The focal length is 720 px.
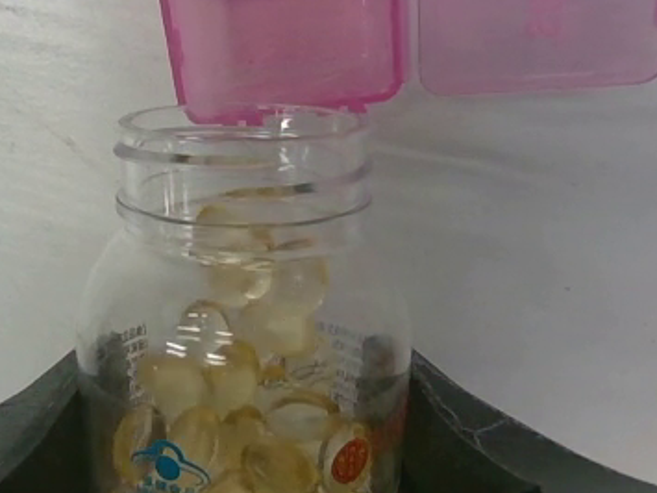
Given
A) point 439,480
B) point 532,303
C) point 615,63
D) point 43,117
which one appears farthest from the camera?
point 532,303

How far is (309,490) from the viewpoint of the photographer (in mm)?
96

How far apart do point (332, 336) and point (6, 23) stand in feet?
0.293

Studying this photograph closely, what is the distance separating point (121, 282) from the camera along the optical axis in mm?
102

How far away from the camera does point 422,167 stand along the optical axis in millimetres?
155

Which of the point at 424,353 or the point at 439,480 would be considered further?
the point at 424,353

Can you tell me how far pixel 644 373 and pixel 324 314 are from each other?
0.118m

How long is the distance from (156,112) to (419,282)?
70mm

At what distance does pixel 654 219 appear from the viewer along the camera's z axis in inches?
6.51

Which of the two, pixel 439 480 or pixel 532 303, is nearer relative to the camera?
pixel 439 480

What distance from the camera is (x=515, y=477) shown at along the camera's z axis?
0.078 m

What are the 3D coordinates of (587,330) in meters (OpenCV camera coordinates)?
(0.061, 0.020, 0.178)

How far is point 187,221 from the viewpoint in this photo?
0.100 metres

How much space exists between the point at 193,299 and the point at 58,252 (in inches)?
2.83

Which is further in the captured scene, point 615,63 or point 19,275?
point 19,275

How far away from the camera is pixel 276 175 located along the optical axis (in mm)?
104

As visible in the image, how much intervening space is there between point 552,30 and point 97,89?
84 millimetres

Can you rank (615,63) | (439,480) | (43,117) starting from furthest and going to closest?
(43,117) → (615,63) → (439,480)

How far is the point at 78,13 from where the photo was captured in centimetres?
13.4

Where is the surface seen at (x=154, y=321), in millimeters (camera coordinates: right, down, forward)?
(-24, 10, 98)

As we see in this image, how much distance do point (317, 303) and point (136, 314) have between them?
25 millimetres

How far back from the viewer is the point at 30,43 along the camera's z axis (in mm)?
135

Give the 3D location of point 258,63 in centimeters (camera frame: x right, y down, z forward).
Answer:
(-1.2, -3.0, 12.1)
